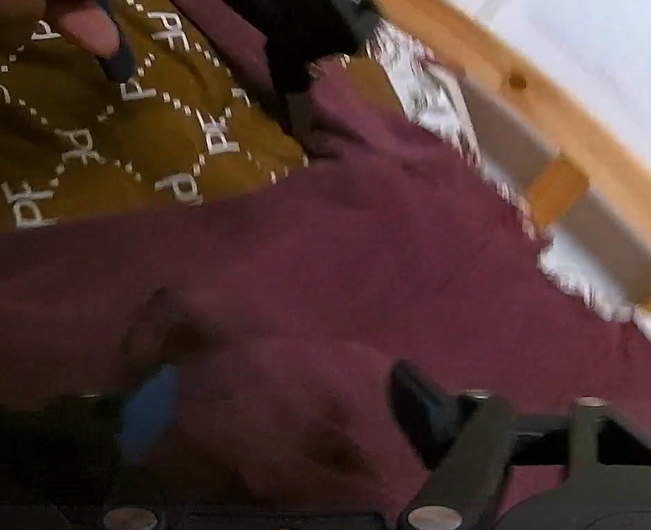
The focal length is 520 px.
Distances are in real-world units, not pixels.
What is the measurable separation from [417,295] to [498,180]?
0.940 ft

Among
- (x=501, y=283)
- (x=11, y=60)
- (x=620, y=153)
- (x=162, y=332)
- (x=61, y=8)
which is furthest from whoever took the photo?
(x=620, y=153)

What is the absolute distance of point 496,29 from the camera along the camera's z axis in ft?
1.846

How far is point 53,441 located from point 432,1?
0.589 metres

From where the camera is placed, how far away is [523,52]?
55.4 cm

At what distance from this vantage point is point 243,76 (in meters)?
0.367

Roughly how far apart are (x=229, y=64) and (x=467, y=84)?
0.979 ft

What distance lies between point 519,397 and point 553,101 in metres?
0.336

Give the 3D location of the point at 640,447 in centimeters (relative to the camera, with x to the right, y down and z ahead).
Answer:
(5.5, 3.2, 7.4)

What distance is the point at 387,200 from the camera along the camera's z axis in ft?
1.198

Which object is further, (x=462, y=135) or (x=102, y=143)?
(x=462, y=135)

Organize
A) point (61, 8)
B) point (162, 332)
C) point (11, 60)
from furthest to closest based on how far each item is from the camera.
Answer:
point (11, 60)
point (162, 332)
point (61, 8)

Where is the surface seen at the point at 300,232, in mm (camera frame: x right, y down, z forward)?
(-15, -20, 318)

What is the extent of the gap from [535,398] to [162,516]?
12.03 inches

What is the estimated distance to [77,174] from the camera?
0.264 metres

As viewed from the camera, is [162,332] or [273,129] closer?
[162,332]

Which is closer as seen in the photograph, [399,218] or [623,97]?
[399,218]

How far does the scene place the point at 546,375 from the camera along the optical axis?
325 millimetres

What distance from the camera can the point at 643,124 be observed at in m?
0.504

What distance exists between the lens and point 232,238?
0.951 feet

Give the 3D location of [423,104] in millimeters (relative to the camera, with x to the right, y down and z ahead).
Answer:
(104, -164, 517)

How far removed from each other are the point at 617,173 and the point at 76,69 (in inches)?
19.78

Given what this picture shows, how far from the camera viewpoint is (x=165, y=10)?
34.2cm
